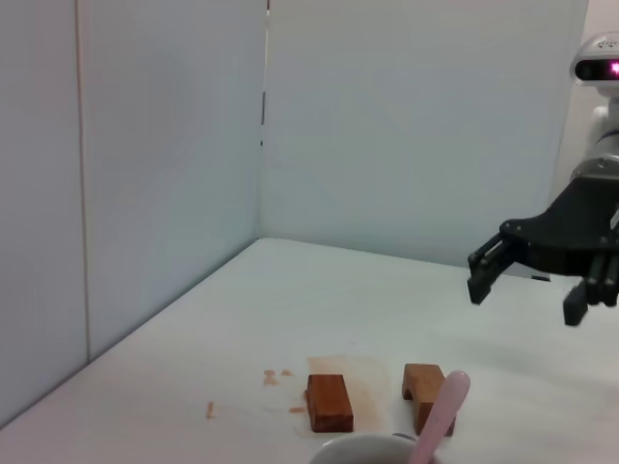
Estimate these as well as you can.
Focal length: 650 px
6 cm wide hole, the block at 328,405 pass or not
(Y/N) Y
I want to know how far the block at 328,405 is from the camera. Roughly 50.5 cm from the viewpoint.
